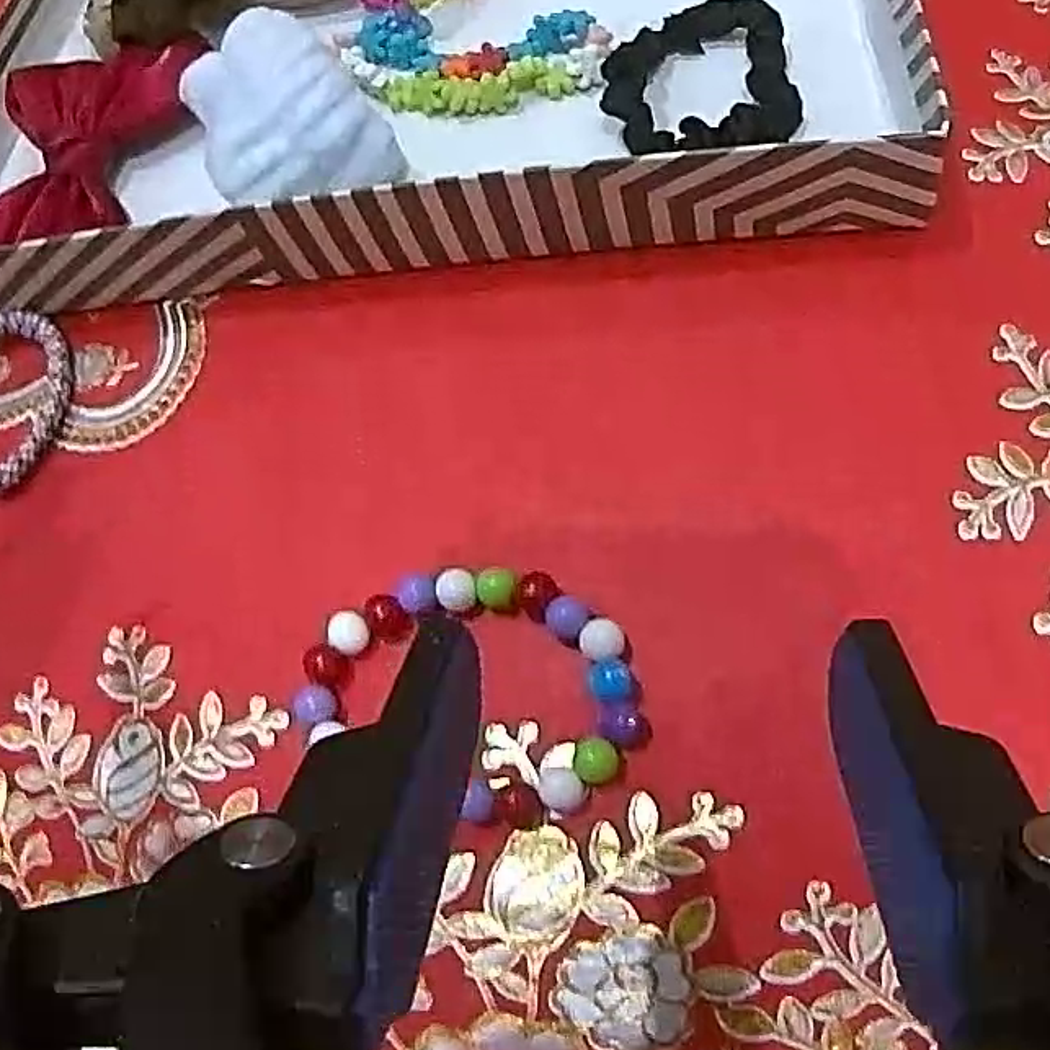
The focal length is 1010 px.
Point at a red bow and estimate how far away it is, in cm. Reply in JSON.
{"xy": [88, 116], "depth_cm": 29.6}
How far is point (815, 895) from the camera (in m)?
0.182
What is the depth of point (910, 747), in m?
0.092
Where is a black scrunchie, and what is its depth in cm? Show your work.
Location: (632, 57)
Endpoints: (604, 84), (787, 66)
Apparent size = sqrt((787 - 604)^2 + (84 - 66)^2) = 184 px
True size: about 5.4 cm
Distance from the camera = focal length * true size / apparent size = 1010 * 5.4 / 184 = 29.6 cm
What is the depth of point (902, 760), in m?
0.090
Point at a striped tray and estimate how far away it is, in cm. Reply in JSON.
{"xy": [877, 183], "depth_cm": 24.1}
